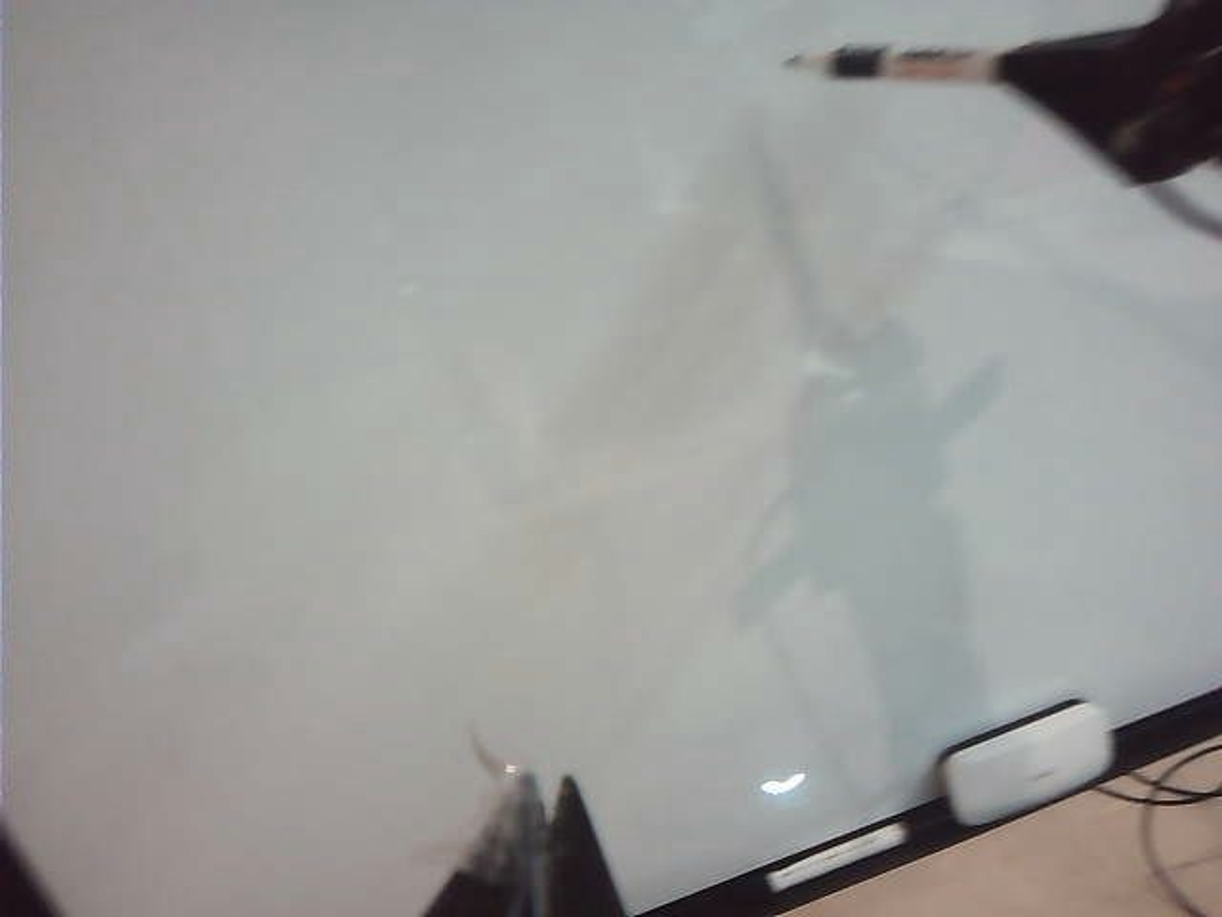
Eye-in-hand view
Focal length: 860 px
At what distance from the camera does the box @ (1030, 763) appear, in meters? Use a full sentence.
The box @ (1030, 763) appears at a camera distance of 0.652 meters.
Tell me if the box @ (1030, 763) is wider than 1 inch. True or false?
true
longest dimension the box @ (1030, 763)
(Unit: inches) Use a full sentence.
Physically, the box @ (1030, 763) is about 5.5 inches in length.
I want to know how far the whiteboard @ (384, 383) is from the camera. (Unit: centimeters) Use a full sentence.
The camera sees the whiteboard @ (384, 383) at a depth of 50.6 centimeters.
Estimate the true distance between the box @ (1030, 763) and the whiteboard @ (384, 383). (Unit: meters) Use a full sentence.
Taking depth into account, the box @ (1030, 763) and the whiteboard @ (384, 383) are 0.540 meters apart.
